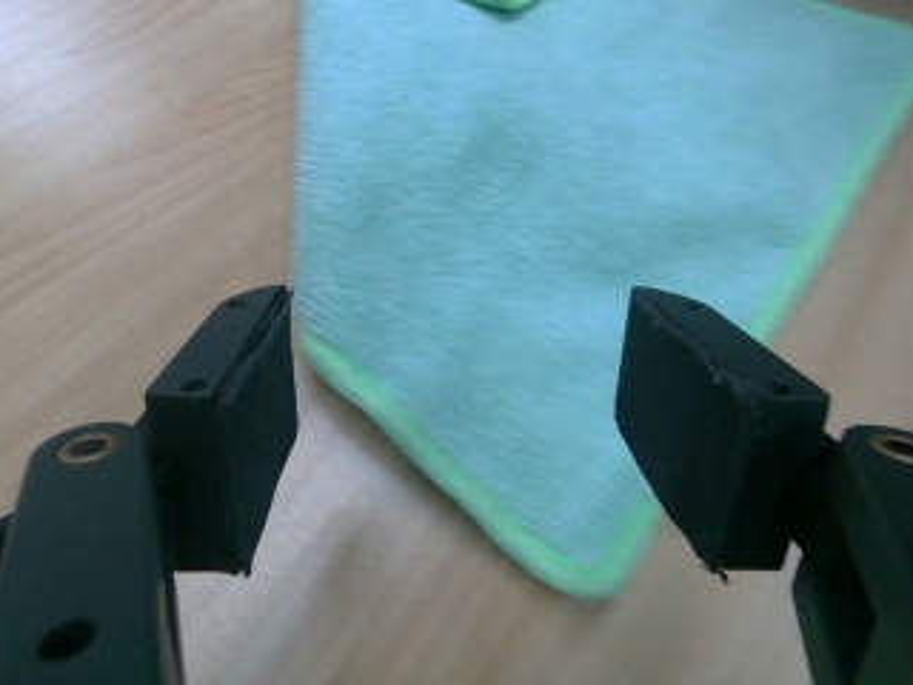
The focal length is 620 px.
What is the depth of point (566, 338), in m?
0.172
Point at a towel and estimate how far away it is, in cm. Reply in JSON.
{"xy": [569, 149], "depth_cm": 20.5}
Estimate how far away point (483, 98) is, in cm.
21.5
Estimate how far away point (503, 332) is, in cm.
17.2
